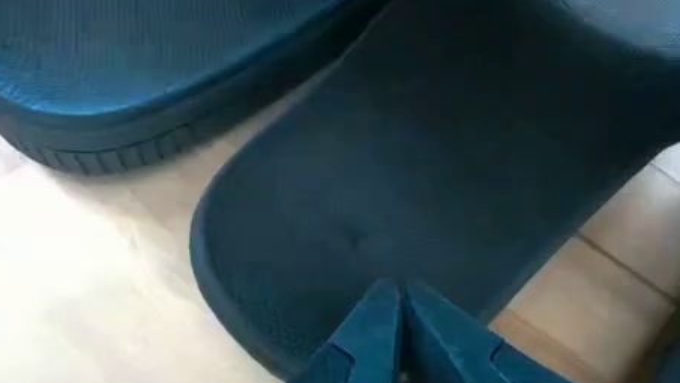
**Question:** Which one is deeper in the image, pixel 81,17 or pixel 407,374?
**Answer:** pixel 81,17

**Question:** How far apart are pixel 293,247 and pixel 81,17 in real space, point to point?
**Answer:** 90 millimeters

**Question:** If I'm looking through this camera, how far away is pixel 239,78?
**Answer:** 142 millimeters

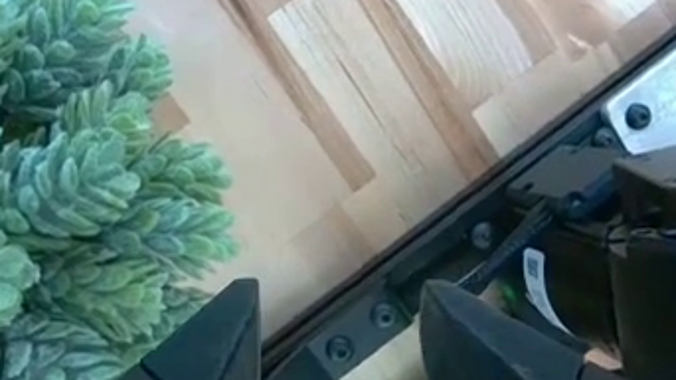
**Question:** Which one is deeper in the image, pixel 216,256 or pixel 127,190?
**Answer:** pixel 216,256

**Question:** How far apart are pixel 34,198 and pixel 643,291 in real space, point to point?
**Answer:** 112 millimeters

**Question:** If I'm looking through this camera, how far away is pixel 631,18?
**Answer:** 261 millimeters

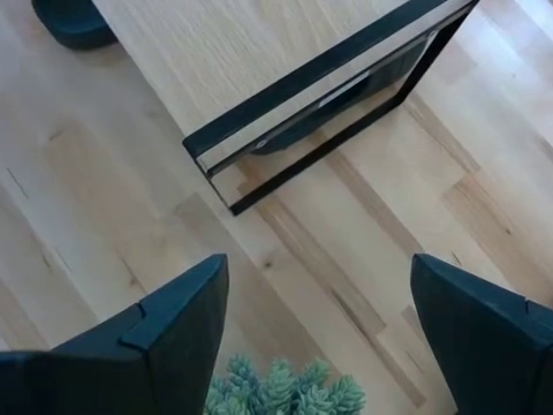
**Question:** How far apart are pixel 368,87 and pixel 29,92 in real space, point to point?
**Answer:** 321 millimeters

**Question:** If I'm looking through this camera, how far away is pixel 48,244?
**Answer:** 343 millimeters

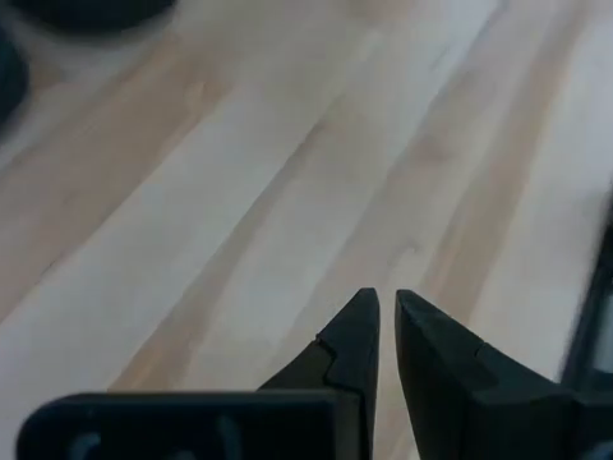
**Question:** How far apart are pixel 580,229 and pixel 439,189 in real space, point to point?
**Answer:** 101 millimeters

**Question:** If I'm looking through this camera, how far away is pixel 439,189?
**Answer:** 224 millimeters

